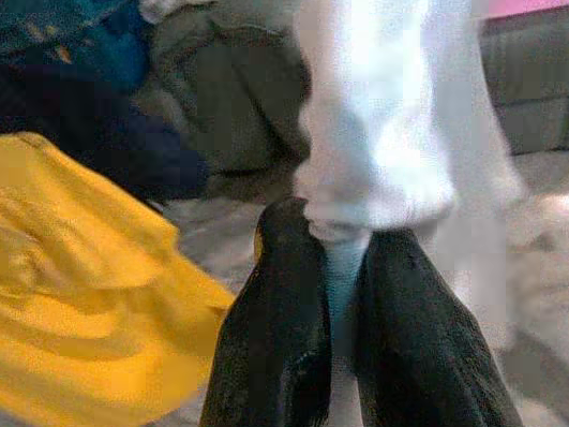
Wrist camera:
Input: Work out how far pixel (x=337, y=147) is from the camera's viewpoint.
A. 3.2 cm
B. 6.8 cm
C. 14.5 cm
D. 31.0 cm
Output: B. 6.8 cm
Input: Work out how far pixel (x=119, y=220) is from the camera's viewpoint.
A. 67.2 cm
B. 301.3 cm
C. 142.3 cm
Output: A. 67.2 cm
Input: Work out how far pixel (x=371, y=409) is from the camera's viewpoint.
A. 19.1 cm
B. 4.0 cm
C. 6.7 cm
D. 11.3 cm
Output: C. 6.7 cm
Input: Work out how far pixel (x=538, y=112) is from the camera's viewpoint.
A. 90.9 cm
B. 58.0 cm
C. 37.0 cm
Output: A. 90.9 cm
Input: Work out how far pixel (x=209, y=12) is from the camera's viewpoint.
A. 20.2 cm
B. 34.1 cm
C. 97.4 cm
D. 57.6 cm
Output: C. 97.4 cm
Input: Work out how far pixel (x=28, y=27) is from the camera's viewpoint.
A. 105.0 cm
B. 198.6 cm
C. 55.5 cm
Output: A. 105.0 cm
